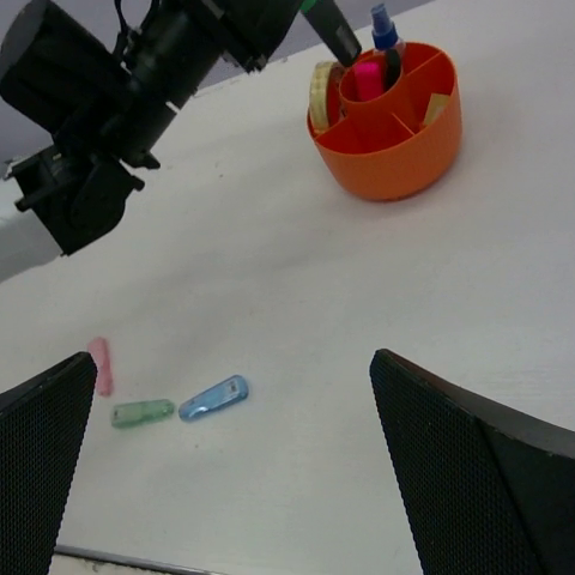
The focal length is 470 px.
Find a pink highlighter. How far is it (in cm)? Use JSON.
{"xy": [367, 72], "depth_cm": 44.3}
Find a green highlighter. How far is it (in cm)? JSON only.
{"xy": [135, 413], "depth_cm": 55.2}
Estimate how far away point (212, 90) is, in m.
0.780
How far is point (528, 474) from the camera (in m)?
0.072
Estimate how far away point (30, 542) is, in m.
0.105
